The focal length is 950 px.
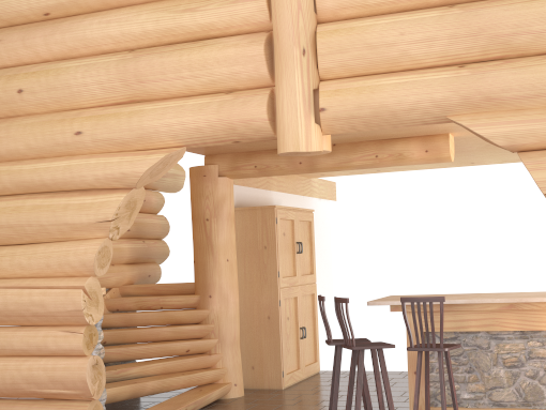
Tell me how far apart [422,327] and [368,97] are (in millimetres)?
2179

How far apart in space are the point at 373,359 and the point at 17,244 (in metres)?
3.65

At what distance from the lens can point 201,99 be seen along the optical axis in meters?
8.38

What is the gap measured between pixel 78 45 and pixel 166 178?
475 cm

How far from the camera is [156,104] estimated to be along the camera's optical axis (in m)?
8.51

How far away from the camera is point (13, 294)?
8.77 m

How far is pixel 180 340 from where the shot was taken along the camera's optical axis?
1152cm

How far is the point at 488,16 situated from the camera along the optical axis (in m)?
7.60

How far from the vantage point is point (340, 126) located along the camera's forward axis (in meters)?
8.02

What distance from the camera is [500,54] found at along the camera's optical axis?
7.66 m

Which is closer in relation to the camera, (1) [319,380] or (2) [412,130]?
(2) [412,130]

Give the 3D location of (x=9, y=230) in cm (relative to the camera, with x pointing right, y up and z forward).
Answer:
(-254, -24, 898)

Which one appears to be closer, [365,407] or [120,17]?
[120,17]

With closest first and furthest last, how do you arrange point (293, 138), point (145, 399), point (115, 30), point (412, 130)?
point (293, 138) < point (115, 30) < point (412, 130) < point (145, 399)

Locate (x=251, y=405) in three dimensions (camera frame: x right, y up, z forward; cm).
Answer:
(-25, -235, 1107)

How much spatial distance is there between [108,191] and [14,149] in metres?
1.02

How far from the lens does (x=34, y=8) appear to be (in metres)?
8.96

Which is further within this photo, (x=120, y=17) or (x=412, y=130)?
(x=412, y=130)

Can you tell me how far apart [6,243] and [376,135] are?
4273mm

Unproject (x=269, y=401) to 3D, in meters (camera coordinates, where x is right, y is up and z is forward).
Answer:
(-0.04, -2.35, 11.27)

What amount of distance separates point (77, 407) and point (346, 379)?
5.31 meters

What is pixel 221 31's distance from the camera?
8.43m

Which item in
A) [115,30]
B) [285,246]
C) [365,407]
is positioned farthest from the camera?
[285,246]
